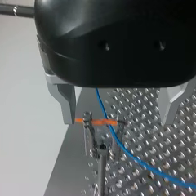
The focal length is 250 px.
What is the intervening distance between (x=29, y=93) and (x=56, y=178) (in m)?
0.180

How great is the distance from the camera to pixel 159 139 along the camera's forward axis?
1.211 feet

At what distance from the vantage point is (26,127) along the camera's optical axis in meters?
0.394

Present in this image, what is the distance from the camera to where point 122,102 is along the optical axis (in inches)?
16.48

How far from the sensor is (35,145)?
1.215ft

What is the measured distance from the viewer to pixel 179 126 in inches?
15.16

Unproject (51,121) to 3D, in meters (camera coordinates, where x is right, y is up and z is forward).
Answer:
(-0.075, -0.038, 0.403)

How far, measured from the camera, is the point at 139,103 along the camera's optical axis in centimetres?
41.8

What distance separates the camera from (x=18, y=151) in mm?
364

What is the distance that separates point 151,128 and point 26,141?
7.57 inches

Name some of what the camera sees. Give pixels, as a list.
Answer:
- cable (132, 157)

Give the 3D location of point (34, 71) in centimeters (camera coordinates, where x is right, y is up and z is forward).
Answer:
(-12.5, 5.2, 49.5)

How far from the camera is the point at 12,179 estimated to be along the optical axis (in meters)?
0.335

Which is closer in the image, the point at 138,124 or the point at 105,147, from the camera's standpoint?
the point at 105,147

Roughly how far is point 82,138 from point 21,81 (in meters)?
0.184

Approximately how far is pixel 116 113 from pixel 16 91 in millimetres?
188

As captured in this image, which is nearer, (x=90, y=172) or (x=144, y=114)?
(x=90, y=172)

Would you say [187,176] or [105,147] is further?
[187,176]
